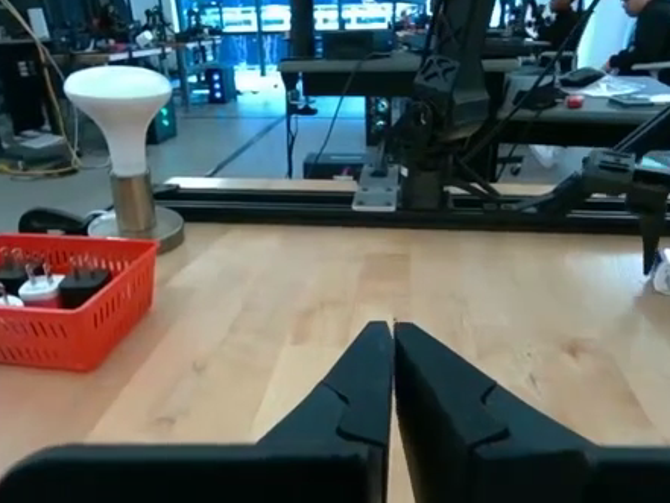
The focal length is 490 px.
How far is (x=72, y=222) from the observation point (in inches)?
20.60

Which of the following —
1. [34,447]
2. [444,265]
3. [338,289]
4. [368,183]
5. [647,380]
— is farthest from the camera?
[368,183]

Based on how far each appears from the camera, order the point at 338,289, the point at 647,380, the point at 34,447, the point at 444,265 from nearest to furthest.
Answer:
1. the point at 34,447
2. the point at 647,380
3. the point at 338,289
4. the point at 444,265

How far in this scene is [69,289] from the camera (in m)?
0.367

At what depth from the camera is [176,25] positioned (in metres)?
4.273

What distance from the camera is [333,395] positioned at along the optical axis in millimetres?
71

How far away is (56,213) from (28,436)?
30.7 cm

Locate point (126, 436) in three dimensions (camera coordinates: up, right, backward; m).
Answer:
(-0.108, -0.121, -0.286)

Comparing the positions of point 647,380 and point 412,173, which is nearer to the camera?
point 647,380

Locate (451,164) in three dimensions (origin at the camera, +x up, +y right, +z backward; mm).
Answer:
(98, 132, -554)

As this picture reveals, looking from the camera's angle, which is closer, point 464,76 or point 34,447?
point 34,447

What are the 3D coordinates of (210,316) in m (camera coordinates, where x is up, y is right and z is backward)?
(-0.053, -0.101, -0.400)

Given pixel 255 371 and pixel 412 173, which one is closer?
pixel 255 371

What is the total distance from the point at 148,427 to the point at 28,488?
0.929 ft

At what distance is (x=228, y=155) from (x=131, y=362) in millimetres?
3398

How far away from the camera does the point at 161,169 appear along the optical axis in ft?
10.885

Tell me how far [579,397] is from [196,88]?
4835 mm

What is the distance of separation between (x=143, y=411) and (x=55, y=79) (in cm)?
424.2

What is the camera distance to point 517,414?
0.215 feet

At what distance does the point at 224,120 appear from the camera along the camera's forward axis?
4648mm

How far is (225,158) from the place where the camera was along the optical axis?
3511 millimetres

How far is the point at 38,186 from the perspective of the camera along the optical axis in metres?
3.486

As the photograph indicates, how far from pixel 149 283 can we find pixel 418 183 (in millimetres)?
308
